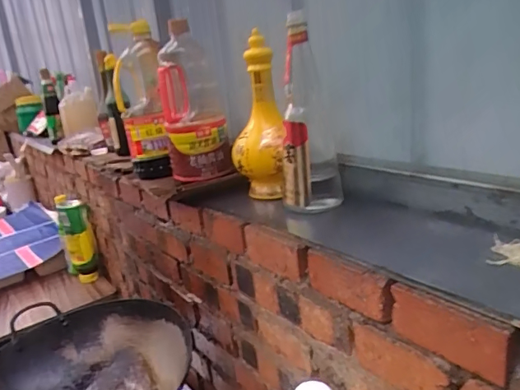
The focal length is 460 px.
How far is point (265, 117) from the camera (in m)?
0.668
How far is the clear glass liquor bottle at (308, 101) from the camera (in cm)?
65.2
